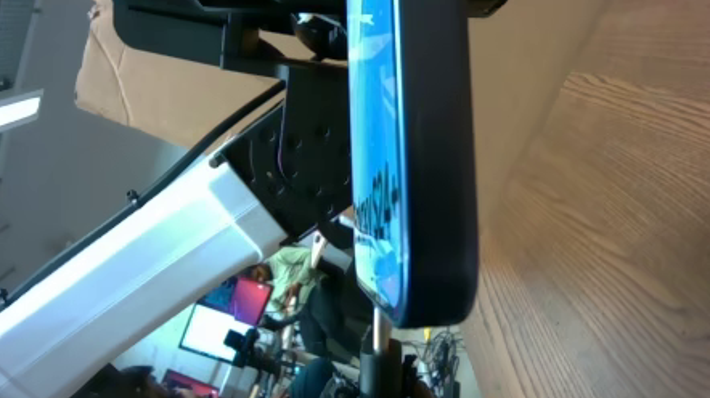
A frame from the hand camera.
Depth reading at point (664, 223)? In m, please. Just the number. -> 0.465
Depth estimate for point (579, 236), please. In m, please. Just the number. -> 0.590
Compute the depth of point (341, 101) in camera coordinates. In m, please. Just the number. -> 0.234
I wonder if point (163, 137) is further away from the camera than point (322, 158). -> yep
Say the depth of point (620, 153). In m, please. Just the number. -> 0.577
For this image, determine the depth of point (482, 150). In m, please. Just the number. -> 0.845
how far is it point (620, 153) to point (322, 158)
In m, please. Just the number. -> 0.464
Taking depth into account, what's the distance between point (163, 137) and point (579, 236)? In m, please. Just the number. -> 0.598
